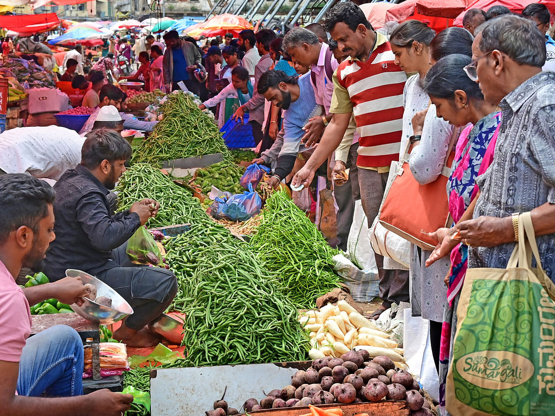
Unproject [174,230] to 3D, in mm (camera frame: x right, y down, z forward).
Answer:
(-1028, 220, 6137)

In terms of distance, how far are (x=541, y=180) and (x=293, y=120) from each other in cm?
502

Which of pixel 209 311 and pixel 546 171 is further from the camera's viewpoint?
pixel 209 311

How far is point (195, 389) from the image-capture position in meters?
3.26

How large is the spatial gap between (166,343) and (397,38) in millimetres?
2692

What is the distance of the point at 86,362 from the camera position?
3.06 meters

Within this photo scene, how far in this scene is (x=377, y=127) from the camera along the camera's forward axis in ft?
15.0

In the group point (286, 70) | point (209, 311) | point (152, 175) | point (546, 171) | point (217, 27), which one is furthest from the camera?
point (217, 27)

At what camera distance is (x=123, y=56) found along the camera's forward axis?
26.5 m

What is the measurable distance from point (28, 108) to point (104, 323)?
30.8 feet

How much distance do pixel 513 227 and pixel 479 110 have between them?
0.73 meters

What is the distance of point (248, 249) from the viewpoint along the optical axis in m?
4.70

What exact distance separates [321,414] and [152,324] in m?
2.11

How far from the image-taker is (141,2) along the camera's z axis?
145 feet

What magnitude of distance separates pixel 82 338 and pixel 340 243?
3515mm

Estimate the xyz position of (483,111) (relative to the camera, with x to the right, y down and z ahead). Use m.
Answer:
(0.89, -0.42, 2.69)

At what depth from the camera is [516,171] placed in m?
2.20

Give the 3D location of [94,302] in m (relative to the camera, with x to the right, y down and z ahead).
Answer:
(-0.87, 0.45, 2.92)

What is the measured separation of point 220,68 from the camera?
56.0 ft

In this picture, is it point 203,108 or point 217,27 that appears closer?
point 203,108

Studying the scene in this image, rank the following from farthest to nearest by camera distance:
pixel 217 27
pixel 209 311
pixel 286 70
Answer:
pixel 217 27 > pixel 286 70 > pixel 209 311

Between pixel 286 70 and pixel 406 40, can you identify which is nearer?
pixel 406 40

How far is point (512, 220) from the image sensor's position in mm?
2161
